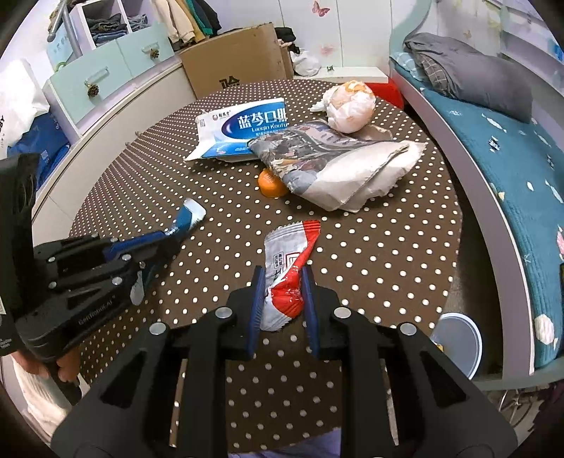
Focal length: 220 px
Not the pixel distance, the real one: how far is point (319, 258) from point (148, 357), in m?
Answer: 0.118 m.
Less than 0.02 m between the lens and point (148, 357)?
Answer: No.
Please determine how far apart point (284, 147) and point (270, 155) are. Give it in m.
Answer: 0.017 m.
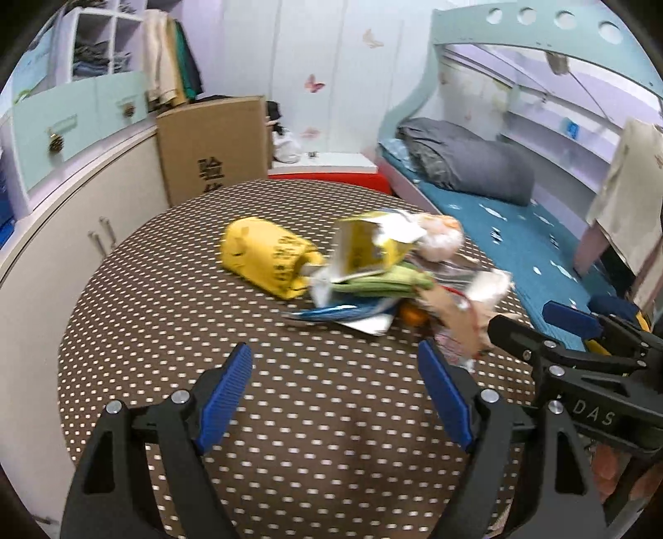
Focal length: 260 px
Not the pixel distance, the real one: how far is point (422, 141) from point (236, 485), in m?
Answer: 1.615 m.
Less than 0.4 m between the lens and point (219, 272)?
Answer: Yes.
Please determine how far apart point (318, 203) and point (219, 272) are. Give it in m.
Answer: 0.199 m.
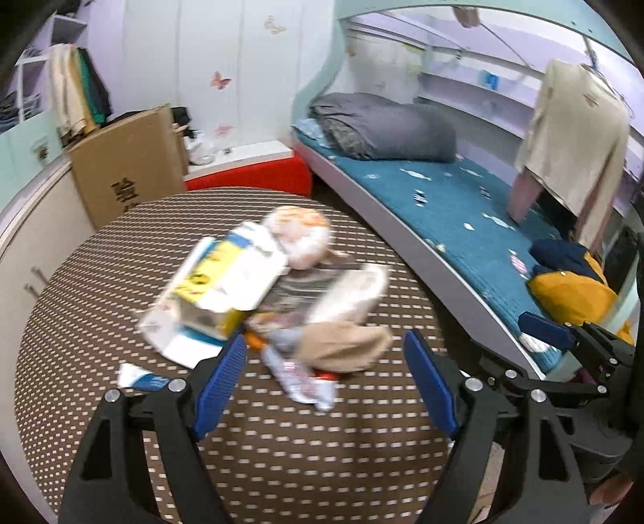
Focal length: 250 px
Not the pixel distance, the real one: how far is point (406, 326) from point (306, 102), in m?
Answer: 1.739 m.
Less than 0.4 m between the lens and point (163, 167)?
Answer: No.
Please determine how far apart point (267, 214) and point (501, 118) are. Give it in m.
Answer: 1.824 m.
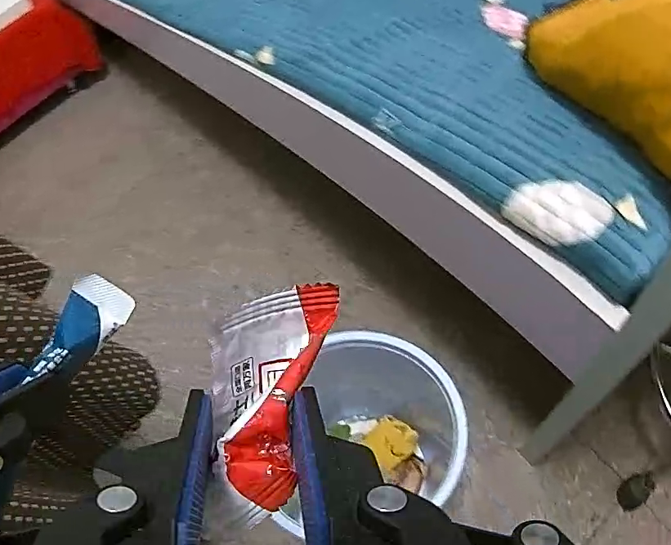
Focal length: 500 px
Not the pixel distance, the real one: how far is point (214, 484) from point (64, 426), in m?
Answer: 0.376 m.
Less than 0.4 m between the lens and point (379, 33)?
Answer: No.
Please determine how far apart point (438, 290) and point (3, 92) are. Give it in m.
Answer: 1.358 m.
